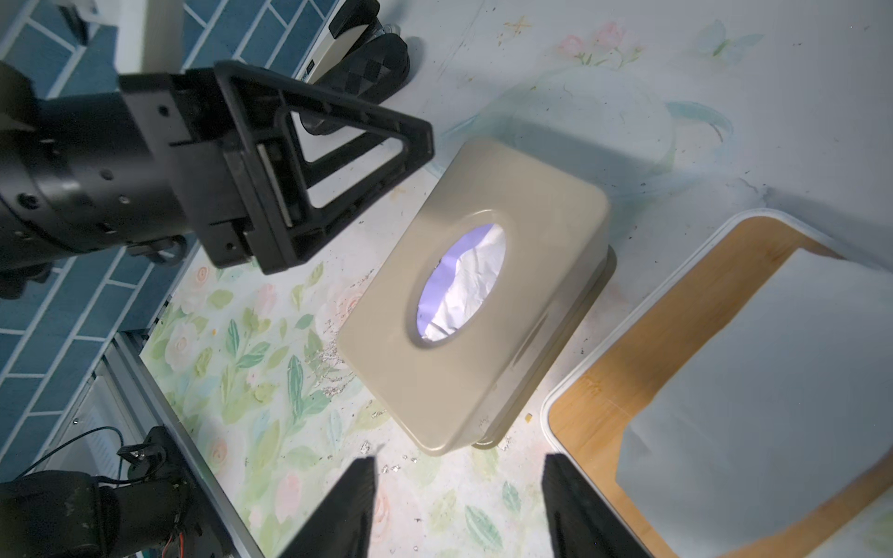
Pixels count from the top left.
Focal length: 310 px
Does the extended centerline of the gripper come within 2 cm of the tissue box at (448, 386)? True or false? false
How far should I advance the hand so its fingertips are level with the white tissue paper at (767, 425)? 2.5 cm
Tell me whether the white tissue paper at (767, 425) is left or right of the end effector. right
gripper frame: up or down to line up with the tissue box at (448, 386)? down
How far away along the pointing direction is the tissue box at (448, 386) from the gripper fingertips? 8.1 cm
